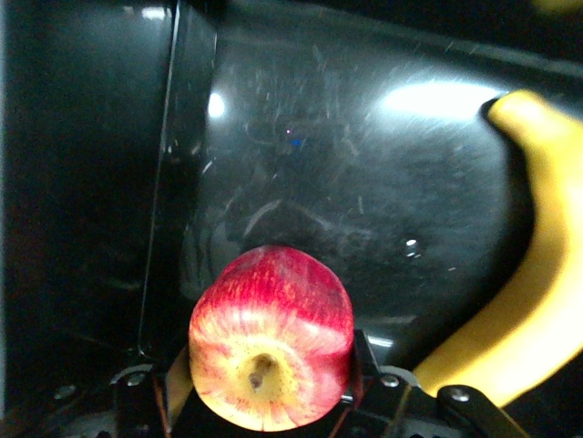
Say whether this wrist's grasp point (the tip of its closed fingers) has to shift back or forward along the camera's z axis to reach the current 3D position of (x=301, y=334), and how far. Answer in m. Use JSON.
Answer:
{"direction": "back", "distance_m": 0.037}

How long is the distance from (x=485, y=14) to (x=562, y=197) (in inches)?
3.50

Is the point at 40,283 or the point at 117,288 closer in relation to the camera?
the point at 40,283

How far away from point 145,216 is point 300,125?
98 millimetres

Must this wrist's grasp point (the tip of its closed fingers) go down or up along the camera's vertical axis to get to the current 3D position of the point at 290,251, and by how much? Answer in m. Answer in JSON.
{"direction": "up", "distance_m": 0.049}

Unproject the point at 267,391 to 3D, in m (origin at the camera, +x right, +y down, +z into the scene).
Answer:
(-0.010, 0.064, 0.134)

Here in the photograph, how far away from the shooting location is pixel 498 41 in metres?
0.17

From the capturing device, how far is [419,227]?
20.0 cm

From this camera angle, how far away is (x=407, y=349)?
21.9cm

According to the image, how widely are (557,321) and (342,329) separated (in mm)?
111

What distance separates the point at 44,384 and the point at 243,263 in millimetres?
93

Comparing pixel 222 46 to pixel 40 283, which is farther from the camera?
pixel 222 46

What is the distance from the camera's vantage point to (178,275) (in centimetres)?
21.2

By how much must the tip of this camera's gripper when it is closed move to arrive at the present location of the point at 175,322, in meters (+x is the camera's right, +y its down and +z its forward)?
(-0.064, 0.000, 0.057)

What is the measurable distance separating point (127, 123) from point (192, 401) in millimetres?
164

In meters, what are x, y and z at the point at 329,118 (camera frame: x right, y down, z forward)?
(0.019, -0.056, 0.187)

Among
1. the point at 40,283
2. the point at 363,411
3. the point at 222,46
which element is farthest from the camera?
the point at 222,46

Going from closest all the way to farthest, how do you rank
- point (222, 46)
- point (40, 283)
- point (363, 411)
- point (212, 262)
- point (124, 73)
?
point (363, 411), point (40, 283), point (124, 73), point (222, 46), point (212, 262)

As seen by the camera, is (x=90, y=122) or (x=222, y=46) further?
(x=222, y=46)

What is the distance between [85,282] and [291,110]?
0.13 m

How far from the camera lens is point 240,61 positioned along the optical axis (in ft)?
0.60

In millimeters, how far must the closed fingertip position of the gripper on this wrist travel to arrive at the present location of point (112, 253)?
91

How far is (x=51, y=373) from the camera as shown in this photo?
144 millimetres

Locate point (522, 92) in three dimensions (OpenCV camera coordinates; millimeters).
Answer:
(110, -63, 169)

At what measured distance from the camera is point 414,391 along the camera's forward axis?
114mm

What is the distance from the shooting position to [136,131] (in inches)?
6.49

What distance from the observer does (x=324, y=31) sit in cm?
17.7
